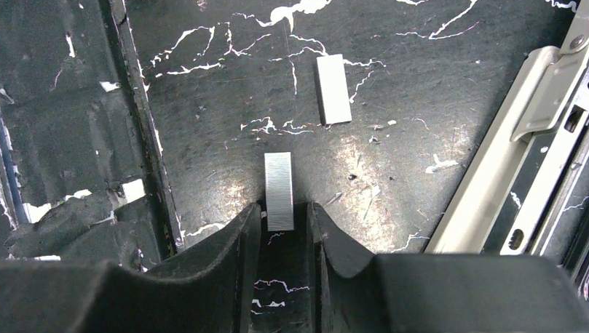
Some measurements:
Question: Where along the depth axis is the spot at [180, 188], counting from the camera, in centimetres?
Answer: 15.5 centimetres

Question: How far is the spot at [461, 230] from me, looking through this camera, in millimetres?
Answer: 141 millimetres

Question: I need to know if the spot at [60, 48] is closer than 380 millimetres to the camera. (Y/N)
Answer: Y

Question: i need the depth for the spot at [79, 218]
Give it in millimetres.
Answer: 156 millimetres

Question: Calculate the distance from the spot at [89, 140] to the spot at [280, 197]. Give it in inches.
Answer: 4.0 inches

